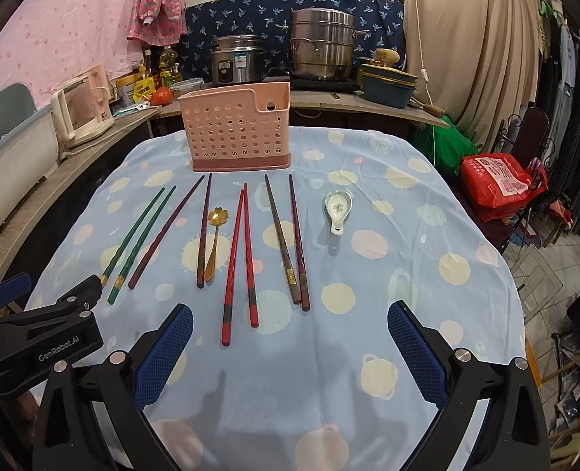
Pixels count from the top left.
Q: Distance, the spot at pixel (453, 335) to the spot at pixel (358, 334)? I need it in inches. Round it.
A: roughly 4 in
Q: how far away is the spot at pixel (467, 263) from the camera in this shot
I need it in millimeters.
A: roughly 244 mm
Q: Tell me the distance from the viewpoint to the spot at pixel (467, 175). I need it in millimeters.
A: roughly 796 mm
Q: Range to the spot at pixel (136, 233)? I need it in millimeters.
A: roughly 303 mm
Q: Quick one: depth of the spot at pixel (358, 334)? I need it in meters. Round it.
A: roughly 0.20 m
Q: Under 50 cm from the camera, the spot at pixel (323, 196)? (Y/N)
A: Y
